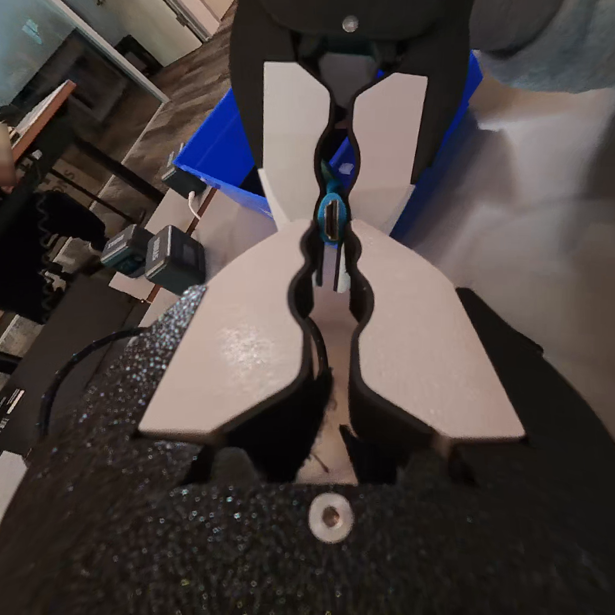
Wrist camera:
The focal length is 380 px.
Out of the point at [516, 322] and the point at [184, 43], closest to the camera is the point at [516, 322].
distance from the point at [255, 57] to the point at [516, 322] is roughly 9 inches
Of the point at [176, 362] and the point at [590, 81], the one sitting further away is the point at [590, 81].
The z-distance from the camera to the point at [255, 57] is 5 inches.
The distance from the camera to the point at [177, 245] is 19 inches.
